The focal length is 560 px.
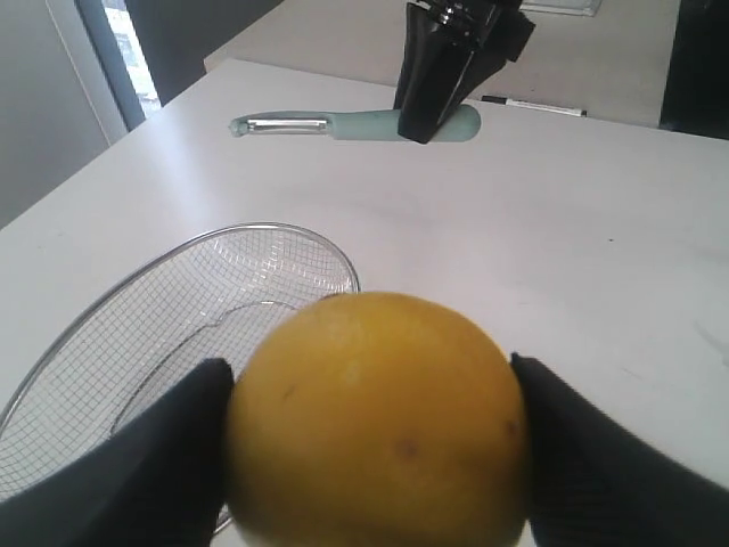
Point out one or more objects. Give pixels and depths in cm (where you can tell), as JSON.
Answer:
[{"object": "dark pen", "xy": [533, 106], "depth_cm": 75.7}, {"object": "yellow lemon", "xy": [376, 419], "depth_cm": 8.7}, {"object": "silver wire-mesh basket", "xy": [172, 308]}]

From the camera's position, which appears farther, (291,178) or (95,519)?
(291,178)

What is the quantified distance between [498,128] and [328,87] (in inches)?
11.47

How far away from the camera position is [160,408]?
9.4 cm

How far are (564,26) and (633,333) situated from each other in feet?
2.13

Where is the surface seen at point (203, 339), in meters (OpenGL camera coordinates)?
(-0.143, -0.081, -0.505)

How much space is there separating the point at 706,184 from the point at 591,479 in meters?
0.62

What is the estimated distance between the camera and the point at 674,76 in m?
0.76

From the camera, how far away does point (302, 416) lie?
0.292 feet

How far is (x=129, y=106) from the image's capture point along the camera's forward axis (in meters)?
1.20

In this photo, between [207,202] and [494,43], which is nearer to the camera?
[494,43]

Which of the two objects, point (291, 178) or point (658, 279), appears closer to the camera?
point (658, 279)

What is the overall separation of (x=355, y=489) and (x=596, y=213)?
0.56 m

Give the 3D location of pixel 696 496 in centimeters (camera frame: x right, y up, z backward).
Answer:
(4.1, -3.0, -6.9)

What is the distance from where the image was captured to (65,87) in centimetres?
107.4

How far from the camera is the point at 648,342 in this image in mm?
457

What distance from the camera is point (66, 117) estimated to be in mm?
1093

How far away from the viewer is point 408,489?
0.08 metres
